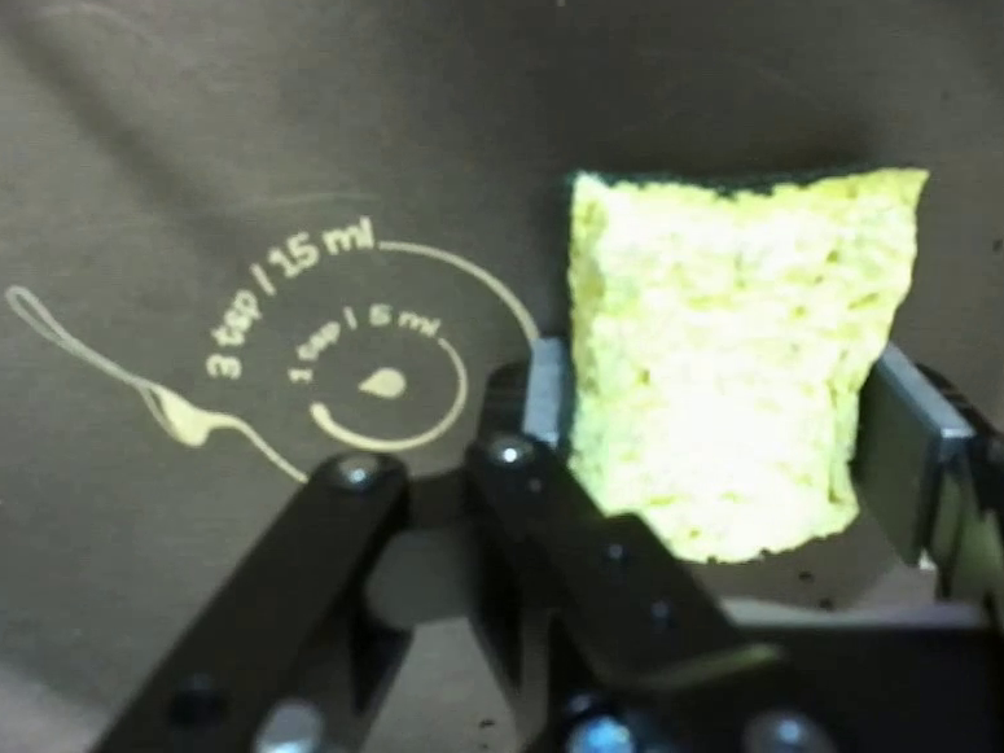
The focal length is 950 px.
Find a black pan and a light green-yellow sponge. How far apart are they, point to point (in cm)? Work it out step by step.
Black pan: pixel (108, 51), depth ≈ 13.8 cm
Light green-yellow sponge: pixel (736, 284), depth ≈ 13.8 cm
Difference across the image ≈ 9.7 cm
Depth difference = 13.8 − 13.8 = 0.0 cm
Distance = √(difference across the image² + depth difference²) = √(9.7² + 0.0²) = 9.7 cm
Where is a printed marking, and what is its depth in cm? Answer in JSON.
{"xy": [183, 417], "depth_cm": 17.2}
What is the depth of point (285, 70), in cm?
14.0
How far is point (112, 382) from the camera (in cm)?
16.8
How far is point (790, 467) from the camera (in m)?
0.15
